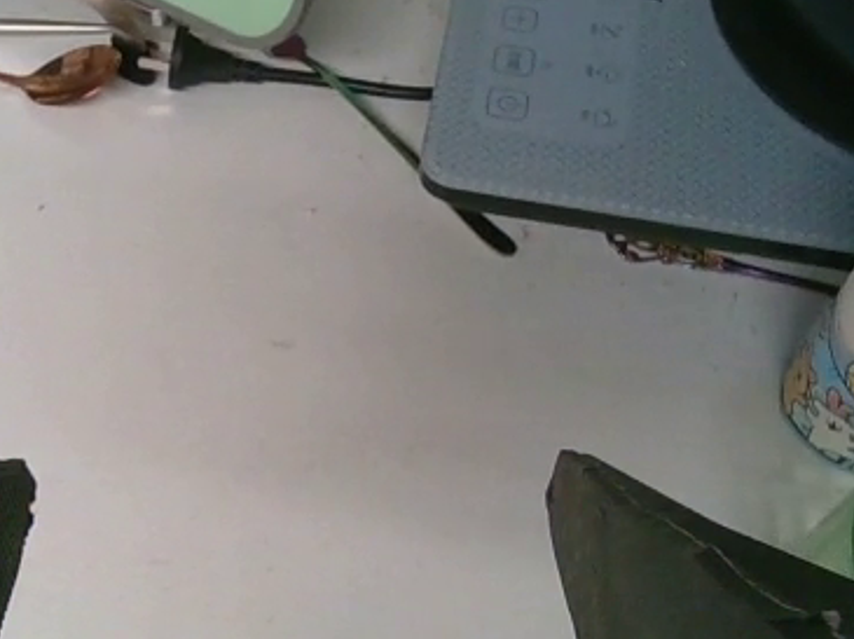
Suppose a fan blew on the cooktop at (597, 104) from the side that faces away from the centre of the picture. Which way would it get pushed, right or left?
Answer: left
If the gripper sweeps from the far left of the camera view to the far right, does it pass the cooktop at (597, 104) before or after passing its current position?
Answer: after
